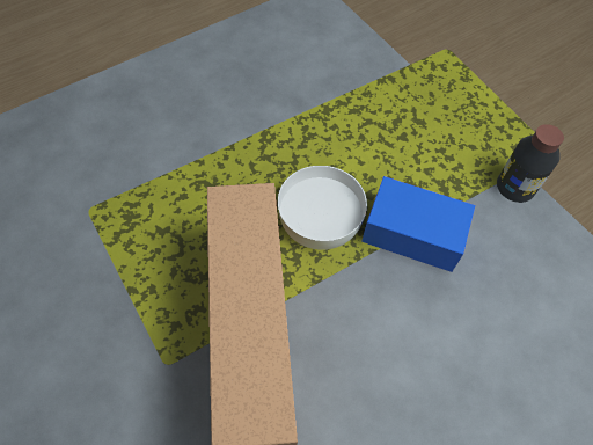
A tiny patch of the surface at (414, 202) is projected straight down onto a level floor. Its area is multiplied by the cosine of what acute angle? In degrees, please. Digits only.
0
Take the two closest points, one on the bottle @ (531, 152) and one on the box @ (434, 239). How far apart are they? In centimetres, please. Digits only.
7
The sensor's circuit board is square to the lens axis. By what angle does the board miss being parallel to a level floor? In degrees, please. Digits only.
30
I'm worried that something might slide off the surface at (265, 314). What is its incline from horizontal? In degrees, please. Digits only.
0
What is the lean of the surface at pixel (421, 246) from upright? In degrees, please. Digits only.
1
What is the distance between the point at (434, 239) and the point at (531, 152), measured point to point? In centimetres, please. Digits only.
15
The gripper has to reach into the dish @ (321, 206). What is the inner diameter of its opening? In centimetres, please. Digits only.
10
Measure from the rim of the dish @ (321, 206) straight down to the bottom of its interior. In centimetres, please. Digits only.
2
